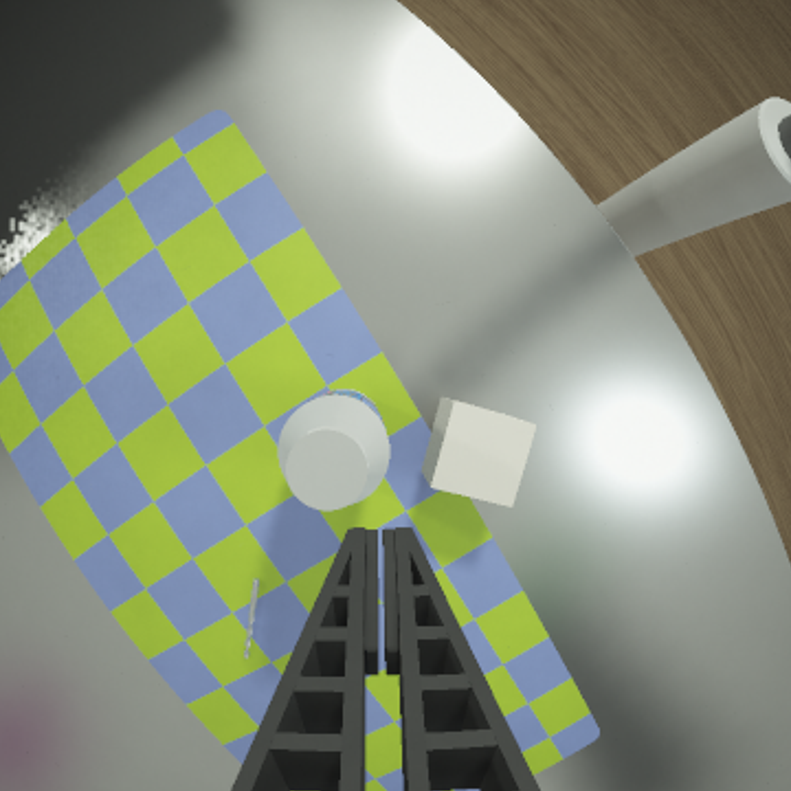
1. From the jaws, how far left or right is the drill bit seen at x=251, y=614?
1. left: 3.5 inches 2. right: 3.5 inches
1
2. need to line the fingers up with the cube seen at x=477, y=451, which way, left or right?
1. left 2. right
2
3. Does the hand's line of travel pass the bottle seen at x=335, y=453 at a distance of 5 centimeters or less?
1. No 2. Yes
2
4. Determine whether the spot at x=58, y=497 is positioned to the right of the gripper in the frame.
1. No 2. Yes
1
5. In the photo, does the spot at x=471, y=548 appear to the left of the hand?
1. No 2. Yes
1
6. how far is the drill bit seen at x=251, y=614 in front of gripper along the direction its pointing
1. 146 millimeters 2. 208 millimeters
1
